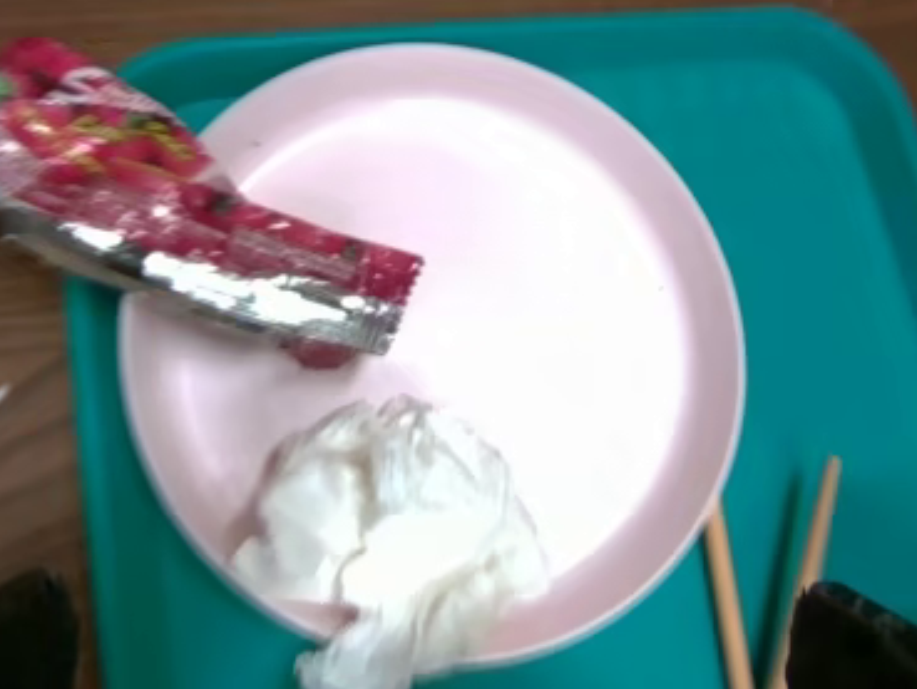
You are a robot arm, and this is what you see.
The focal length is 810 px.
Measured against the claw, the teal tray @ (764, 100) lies right.
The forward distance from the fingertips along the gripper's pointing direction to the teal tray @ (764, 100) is 248 millimeters.
